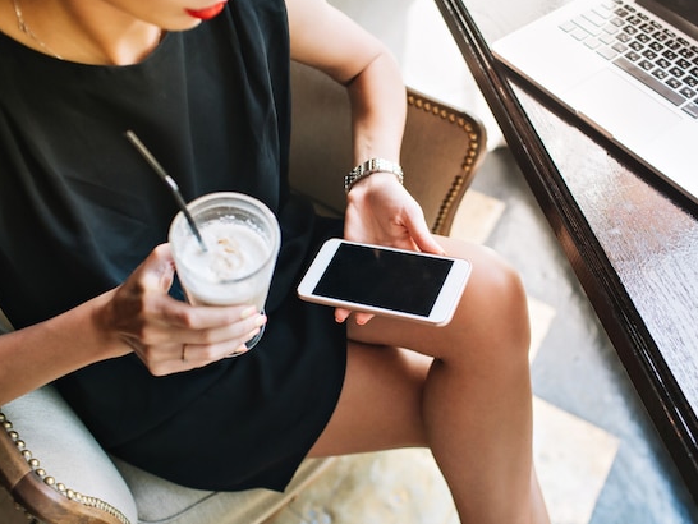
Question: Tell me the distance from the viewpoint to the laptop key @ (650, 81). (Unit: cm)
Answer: The laptop key @ (650, 81) sits about 111.2 cm away.

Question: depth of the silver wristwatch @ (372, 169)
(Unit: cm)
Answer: 113.9 cm from the camera.

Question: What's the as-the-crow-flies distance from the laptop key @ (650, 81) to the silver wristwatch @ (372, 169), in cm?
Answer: Best guess: 29.2 cm.

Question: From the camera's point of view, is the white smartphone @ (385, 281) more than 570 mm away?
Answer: Yes.

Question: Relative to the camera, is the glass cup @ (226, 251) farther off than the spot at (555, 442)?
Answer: No.

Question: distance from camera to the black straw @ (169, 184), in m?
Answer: The black straw @ (169, 184) sits about 0.807 m away.

